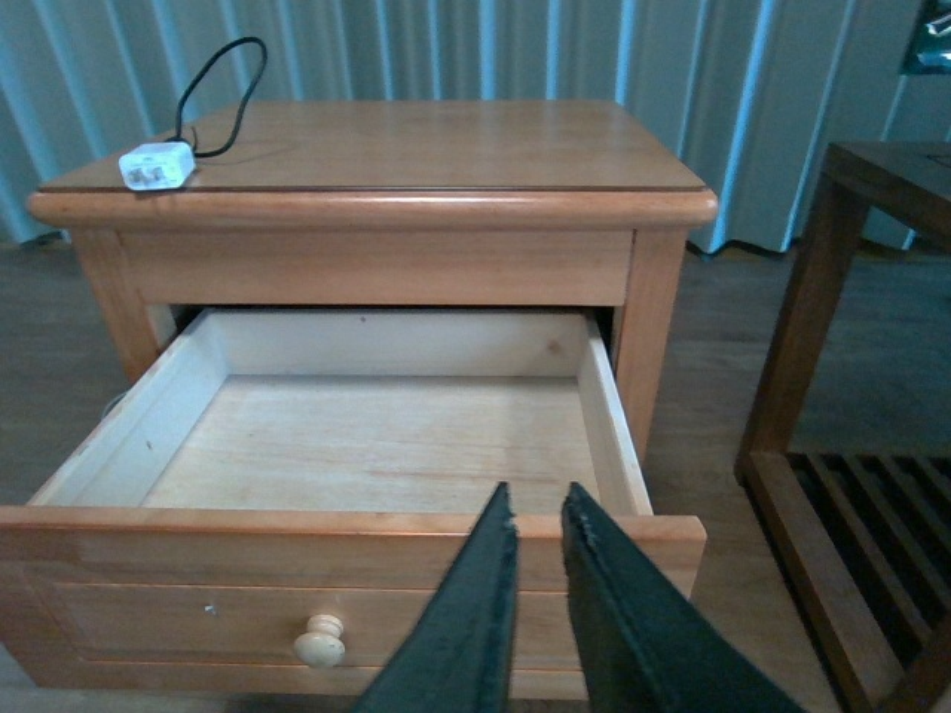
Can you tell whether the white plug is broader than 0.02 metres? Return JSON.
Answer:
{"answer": true}
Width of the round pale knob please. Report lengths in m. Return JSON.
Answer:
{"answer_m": 0.02}
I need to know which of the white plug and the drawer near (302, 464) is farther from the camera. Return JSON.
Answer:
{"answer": "drawer"}
